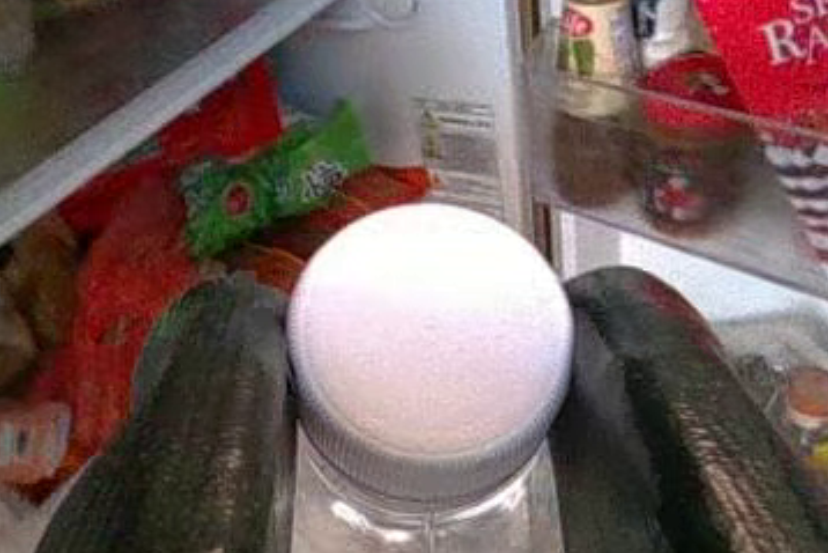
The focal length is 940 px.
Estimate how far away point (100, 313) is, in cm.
62.8
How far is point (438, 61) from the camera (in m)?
0.681
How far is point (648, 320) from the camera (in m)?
0.088
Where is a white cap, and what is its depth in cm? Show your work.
Position in the image: (431, 318)
Endpoints: (430, 204), (430, 500)
Apparent span = 500 - 204 = 296 px
Real span ≈ 2.9 cm
Distance from the camera = focal length · real span / apparent span = 940 · 2.9 / 296 = 9.2 cm
